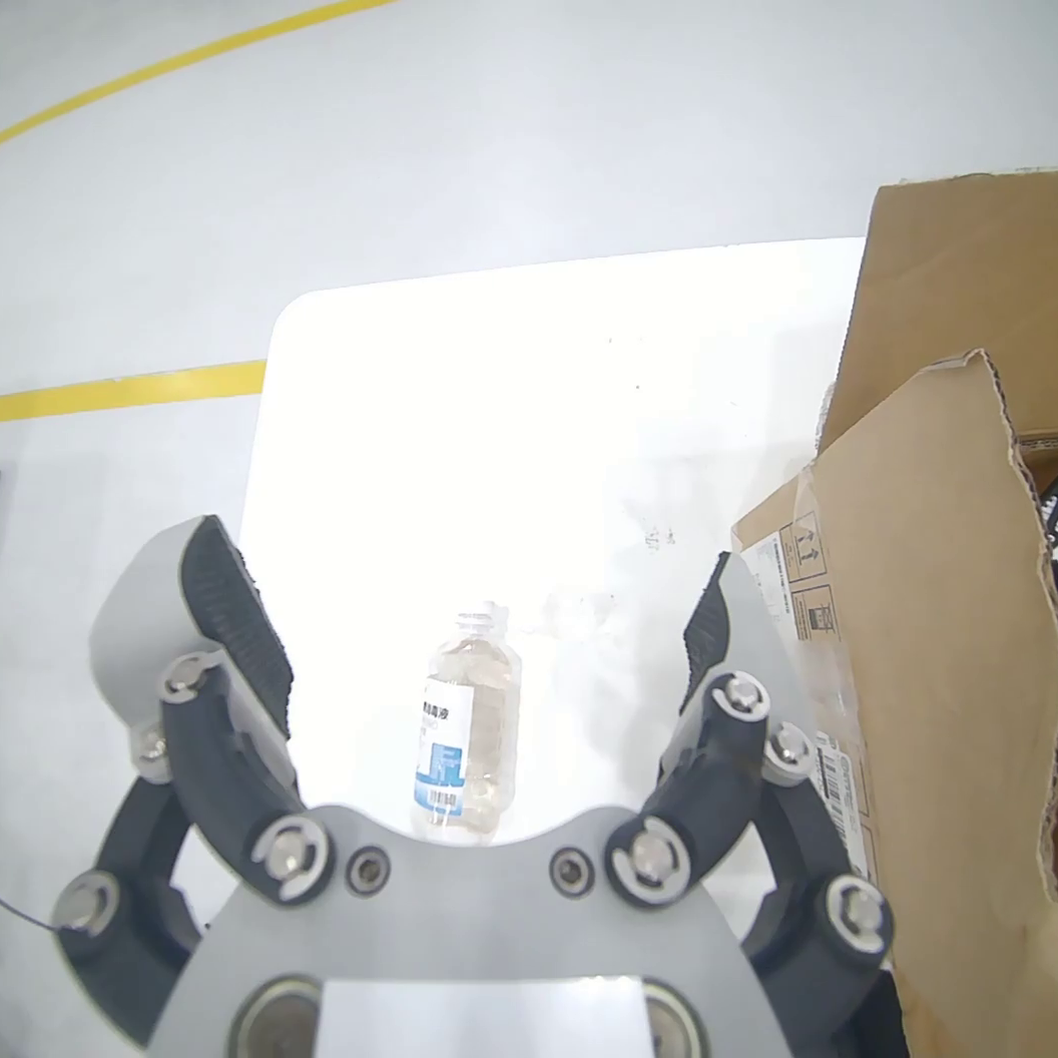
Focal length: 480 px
How broad is the white label located at (449,703)?
A) 1.8 cm B) 3.7 cm
B)
At what distance from the camera does the white label located at (449,703) appear?
A) 8.0 cm B) 16.8 cm C) 3.8 cm D) 35.4 cm
D)
From the camera, how far is the white bottle?
A) 23.2 cm B) 34.4 cm
B)
What distance is there between the white label located at (449,703) and the white bottle located at (467,750)?
A) 5.9 cm B) 2.1 cm C) 1.3 cm D) 3.5 cm
D)
